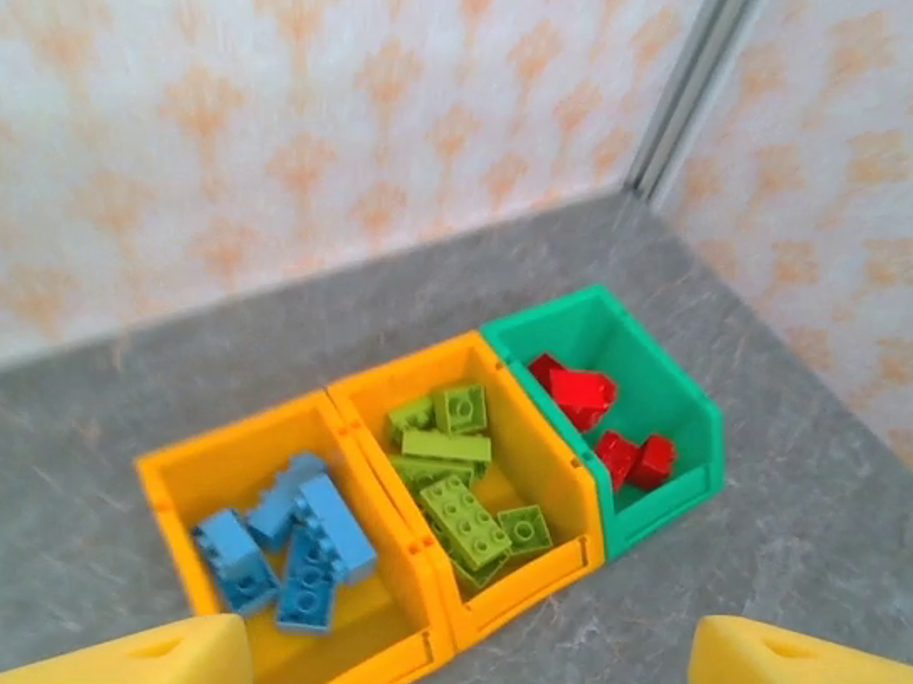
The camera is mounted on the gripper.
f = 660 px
- If the left side of the image is trimmed away right up to the gripper, is the red lego brick seen at (x=658, y=454) removed?
= no
- Is pulling the lime green lego seen at (x=459, y=407) to the left in the photo a way to move it away from the red lego brick seen at (x=658, y=454)?
= yes
